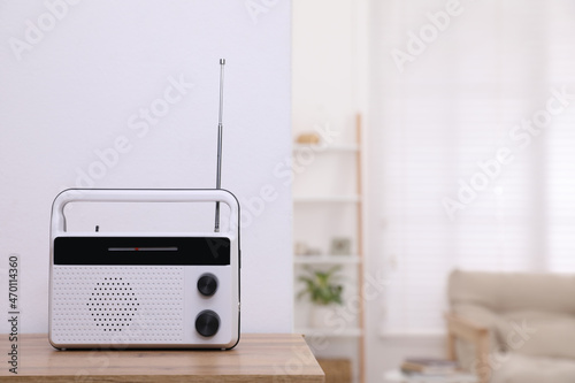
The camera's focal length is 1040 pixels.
what depth is the telescopic antenna at

1.38 m

Which of these two is the bigger thing: the telescopic antenna, the radio speaker grille?

The telescopic antenna

how wide the white radio is?

0.23 m

Measure how far the radio speaker grille at (117, 304) and the white radio at (146, 276) are from each other.

0.05 m

Guess how far the radio speaker grille is from the lens.

1.26 m

